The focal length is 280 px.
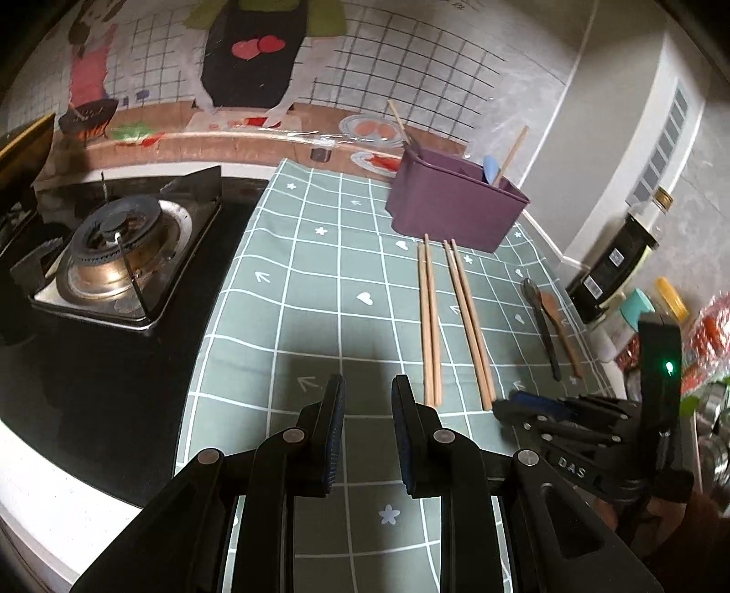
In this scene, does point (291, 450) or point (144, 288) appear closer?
point (291, 450)

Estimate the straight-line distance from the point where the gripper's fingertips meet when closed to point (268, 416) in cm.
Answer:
8.1

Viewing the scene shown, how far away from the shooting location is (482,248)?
0.395 m

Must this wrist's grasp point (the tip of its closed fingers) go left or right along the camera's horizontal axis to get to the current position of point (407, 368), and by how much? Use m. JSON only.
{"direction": "right", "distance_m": 0.034}

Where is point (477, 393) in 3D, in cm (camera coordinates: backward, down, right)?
(-22.2, 7.3, 9.5)

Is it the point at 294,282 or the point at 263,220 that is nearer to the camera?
the point at 294,282

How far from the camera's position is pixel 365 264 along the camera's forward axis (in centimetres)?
29.9

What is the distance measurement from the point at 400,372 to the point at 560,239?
37.9cm

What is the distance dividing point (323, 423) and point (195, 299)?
18.4 cm

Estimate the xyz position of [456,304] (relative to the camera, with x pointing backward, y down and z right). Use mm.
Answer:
(-295, -4, 98)

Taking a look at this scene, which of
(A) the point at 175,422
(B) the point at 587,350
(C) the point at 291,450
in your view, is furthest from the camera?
(B) the point at 587,350

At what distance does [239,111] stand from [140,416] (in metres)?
0.452

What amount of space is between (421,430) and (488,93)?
0.518 meters

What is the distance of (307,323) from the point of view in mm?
227

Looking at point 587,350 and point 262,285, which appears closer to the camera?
point 262,285

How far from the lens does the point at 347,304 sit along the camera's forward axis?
0.835 feet

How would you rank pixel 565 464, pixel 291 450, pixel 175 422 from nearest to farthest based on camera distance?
pixel 291 450 < pixel 565 464 < pixel 175 422

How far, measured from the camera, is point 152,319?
17.6 centimetres

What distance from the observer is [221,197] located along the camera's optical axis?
293mm

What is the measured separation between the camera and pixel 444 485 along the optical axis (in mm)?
61

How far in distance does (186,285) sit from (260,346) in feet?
0.311

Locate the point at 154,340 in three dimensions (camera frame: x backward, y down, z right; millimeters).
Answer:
(-170, 24, -162)

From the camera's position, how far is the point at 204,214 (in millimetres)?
269

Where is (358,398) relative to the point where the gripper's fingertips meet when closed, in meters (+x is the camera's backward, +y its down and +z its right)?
(-0.065, 0.030, -0.005)

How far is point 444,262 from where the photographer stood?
0.342 meters

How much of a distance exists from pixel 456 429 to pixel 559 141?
0.519 meters

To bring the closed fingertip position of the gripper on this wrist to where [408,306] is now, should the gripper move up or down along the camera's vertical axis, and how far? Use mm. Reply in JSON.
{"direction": "up", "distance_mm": 37}
